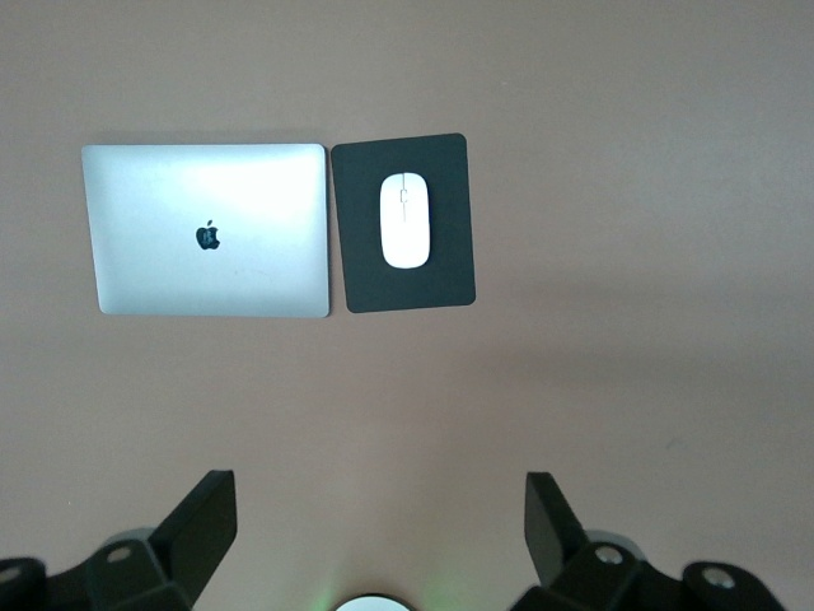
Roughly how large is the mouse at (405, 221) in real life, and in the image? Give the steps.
Physical size ≈ 11.2 cm
Edges: (405, 173), (405, 267)
Apparent size = 267 − 173 = 94 px
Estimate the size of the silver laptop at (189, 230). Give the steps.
Physical size ≈ 30.7 cm
Edges: (91, 231), (327, 230)
Apparent size = √((327 − 91)² + (231 − 230)²) = 236 px
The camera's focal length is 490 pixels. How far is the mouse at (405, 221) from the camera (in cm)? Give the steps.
Distance from the camera = focal length × physical size / apparent size = 490 × 11.2 / 94 = 58.4 cm
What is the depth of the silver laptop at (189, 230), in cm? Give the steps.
Distance from the camera = focal length × physical size / apparent size = 490 × 30.7 / 236 = 63.7 cm
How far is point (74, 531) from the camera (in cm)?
71.4
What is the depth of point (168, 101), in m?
0.59
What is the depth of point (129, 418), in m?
0.68
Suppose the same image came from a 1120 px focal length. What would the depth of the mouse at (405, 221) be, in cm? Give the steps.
Distance from the camera = focal length × physical size / apparent size = 1120 × 11.2 / 94 = 133.4 cm
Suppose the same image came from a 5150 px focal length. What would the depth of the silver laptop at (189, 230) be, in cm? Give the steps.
Distance from the camera = focal length × physical size / apparent size = 5150 × 30.7 / 236 = 669.9 cm
